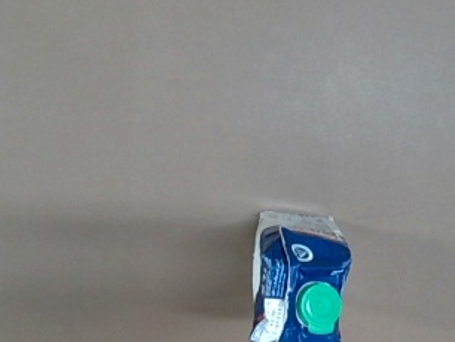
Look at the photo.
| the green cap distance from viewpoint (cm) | 40.4 |
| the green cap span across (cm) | 3.1 |
